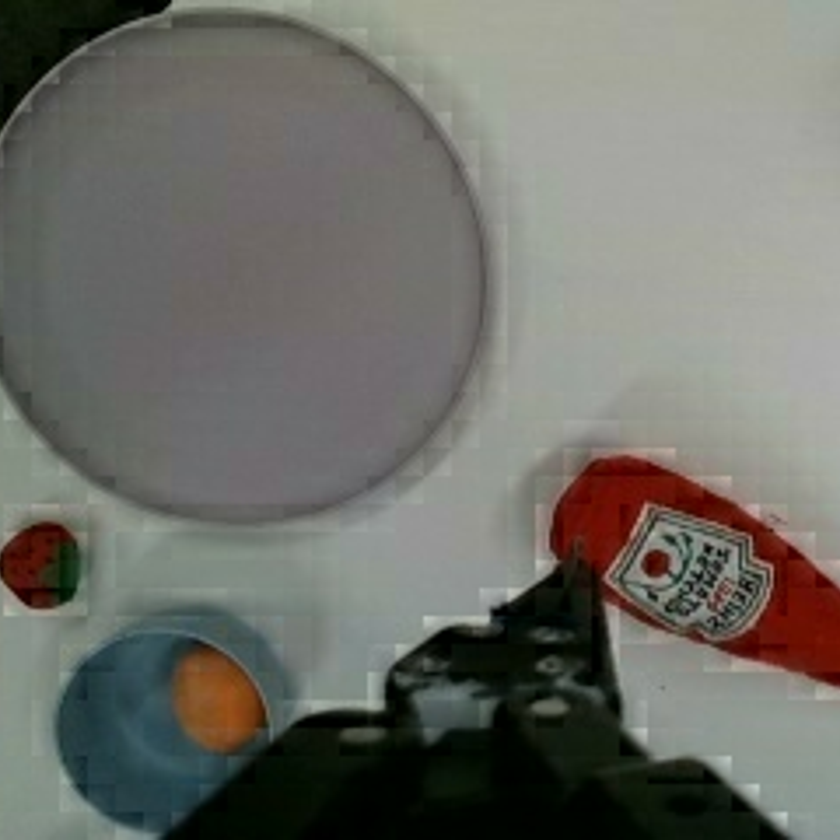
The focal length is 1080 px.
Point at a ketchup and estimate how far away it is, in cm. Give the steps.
Location: (719, 586)
Opposite edges: (710, 643), (768, 527)
Apparent span = √((768 − 710)² + (643 − 527)²) = 130 px
Actual span ≈ 6.1 cm
Depth = focal length × actual span ÷ apparent span = 1080 × 6.1 ÷ 130 = 50.7 cm
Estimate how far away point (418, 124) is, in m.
0.506
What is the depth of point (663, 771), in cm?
8.9
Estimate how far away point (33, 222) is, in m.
0.492
